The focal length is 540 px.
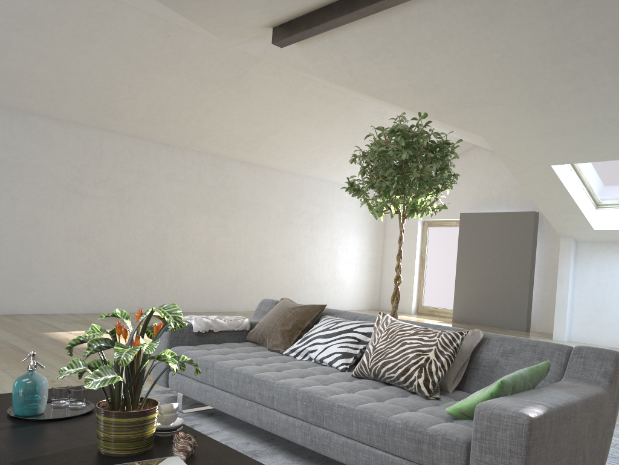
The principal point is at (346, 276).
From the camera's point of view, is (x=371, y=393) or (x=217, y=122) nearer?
(x=371, y=393)

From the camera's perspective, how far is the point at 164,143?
345 inches

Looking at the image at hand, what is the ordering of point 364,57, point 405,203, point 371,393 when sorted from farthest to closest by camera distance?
point 364,57 > point 405,203 > point 371,393

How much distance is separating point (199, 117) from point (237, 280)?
3.04 m

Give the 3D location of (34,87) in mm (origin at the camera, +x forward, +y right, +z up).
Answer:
(6890, -4013, 2431)

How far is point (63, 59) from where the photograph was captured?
6.52m

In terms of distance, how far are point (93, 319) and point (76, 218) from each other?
158 centimetres

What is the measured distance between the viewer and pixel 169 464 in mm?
1432

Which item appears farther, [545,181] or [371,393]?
[545,181]

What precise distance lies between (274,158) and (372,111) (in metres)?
2.10

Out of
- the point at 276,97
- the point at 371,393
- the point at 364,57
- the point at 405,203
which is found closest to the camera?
the point at 371,393

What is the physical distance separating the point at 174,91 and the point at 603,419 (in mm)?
7121

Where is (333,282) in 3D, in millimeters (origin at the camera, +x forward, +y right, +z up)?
(11754, -291, -117)

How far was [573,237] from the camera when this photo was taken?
8.77 m

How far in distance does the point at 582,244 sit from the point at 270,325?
22.8 ft

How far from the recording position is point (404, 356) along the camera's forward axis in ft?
8.25

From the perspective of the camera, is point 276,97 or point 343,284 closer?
point 276,97

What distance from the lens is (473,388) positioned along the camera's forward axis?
260cm

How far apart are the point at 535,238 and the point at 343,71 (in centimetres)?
529

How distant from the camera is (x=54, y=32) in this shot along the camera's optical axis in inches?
240

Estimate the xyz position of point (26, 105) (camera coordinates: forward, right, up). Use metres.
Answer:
(7.20, -4.30, 2.30)

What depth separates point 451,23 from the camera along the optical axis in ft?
17.5

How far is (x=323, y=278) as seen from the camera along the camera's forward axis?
11528mm
